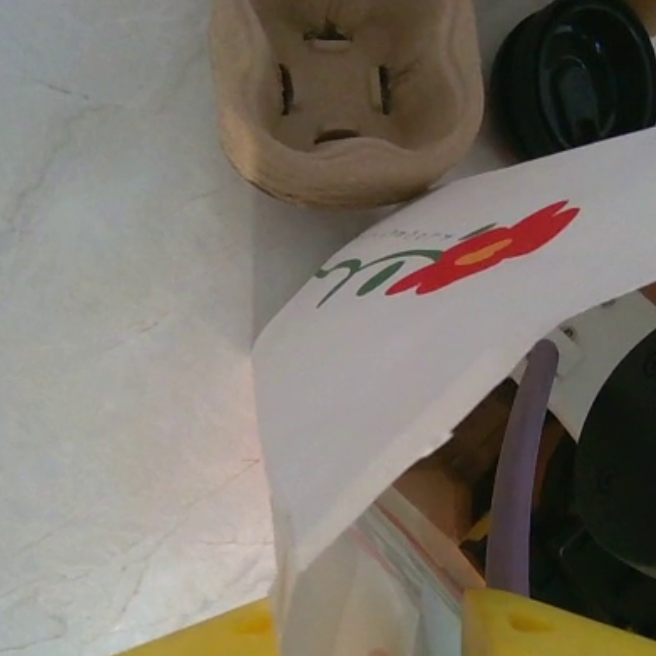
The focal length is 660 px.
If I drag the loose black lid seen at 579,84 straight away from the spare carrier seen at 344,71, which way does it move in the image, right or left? right
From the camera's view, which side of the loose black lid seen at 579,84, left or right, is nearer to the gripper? left
